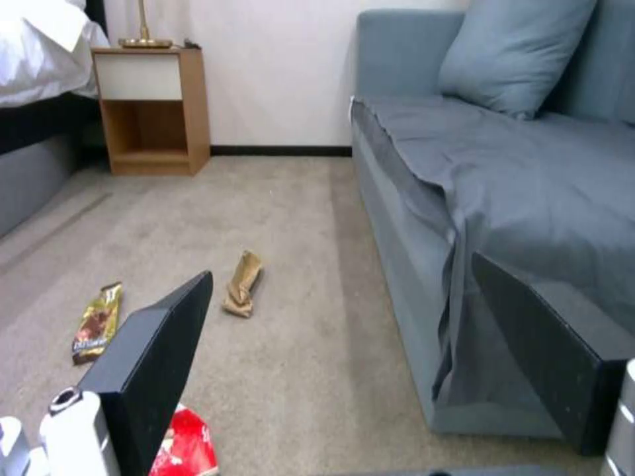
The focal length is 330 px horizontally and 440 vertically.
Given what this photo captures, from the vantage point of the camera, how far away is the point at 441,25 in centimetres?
152.4

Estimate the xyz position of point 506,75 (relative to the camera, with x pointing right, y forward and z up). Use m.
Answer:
(0.608, 1.037, 0.382)

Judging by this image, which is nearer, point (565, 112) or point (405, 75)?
point (565, 112)

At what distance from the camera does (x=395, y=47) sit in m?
1.561

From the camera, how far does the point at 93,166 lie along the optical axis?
1.658 meters

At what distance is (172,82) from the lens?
144.5cm

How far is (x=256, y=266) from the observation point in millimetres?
884

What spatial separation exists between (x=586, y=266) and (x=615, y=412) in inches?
15.16

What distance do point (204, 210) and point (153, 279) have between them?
16.10 inches

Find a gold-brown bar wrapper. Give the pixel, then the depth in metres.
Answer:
(97, 322), 0.718 metres

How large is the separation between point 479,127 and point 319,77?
1.102 metres

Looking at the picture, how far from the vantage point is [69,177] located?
1.491 metres

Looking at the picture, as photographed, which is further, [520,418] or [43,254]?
[43,254]

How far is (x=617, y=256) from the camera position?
14.71 inches

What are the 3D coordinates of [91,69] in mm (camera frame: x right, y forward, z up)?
(-948, 1359, 522)

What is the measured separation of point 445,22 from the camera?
152.0 cm

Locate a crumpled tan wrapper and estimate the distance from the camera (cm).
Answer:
[243,282], 81.8 cm

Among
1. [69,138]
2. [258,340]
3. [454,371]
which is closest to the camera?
[454,371]

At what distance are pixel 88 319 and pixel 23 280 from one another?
32.6 centimetres

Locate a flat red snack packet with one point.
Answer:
(186, 449)
